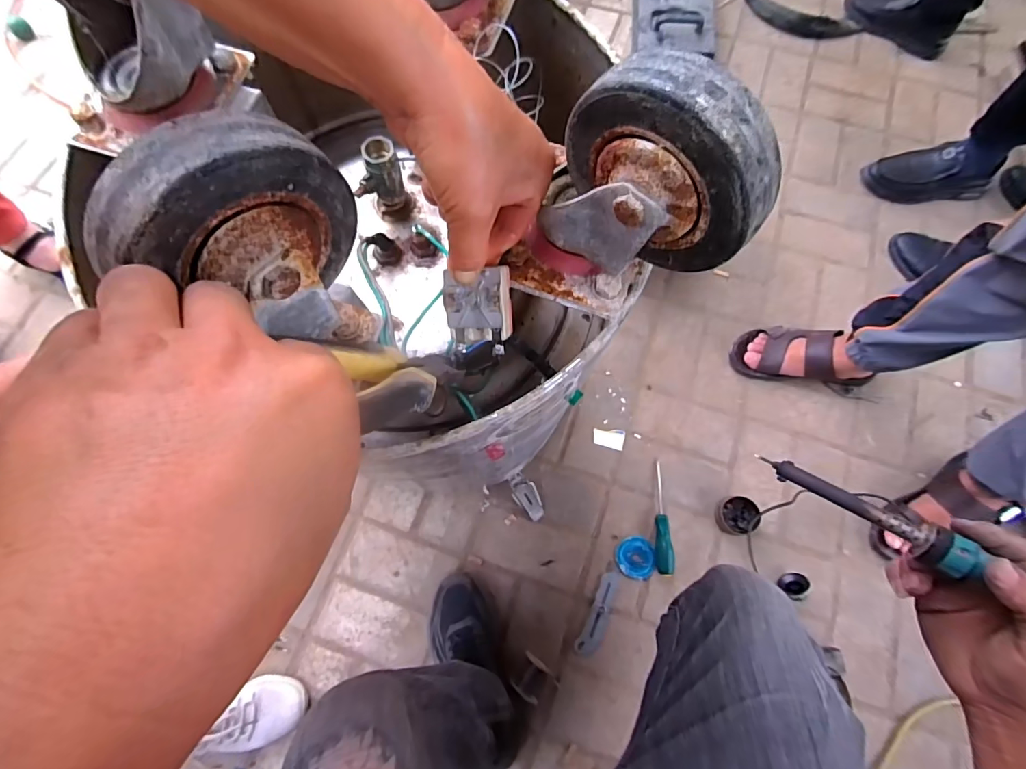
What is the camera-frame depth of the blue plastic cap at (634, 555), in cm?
79.2
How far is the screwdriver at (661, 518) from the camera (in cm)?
80.4
